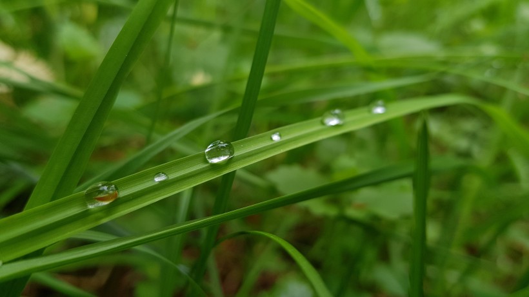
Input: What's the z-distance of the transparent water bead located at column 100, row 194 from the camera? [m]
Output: 0.059 m
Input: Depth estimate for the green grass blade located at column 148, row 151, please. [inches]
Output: 2.8 in
